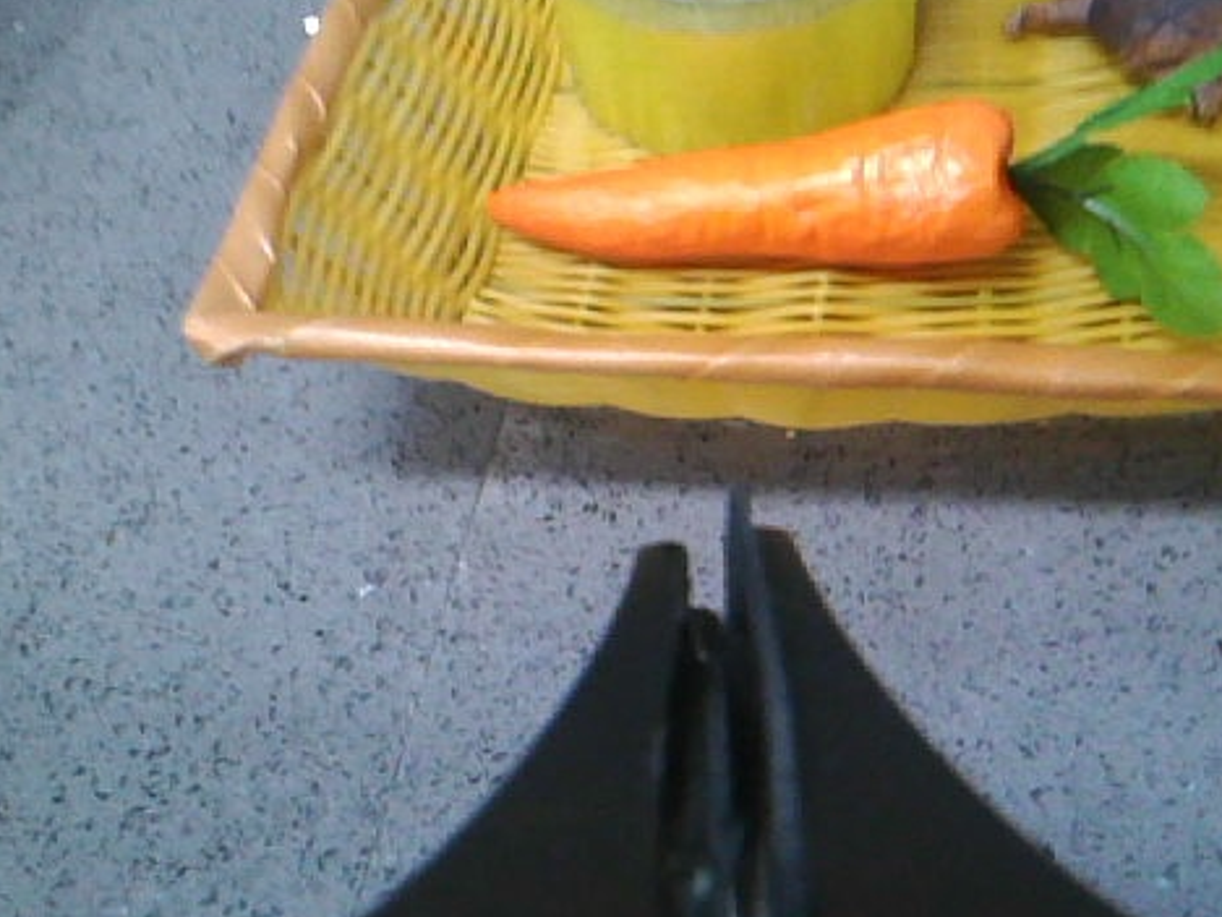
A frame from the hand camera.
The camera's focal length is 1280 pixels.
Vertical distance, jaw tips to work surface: 17 cm
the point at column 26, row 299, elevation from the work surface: 0 cm
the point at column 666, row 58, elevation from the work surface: 5 cm
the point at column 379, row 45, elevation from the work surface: 5 cm
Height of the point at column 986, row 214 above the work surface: 4 cm
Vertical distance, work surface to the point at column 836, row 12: 6 cm
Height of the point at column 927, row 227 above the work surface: 4 cm
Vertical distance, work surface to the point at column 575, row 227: 3 cm
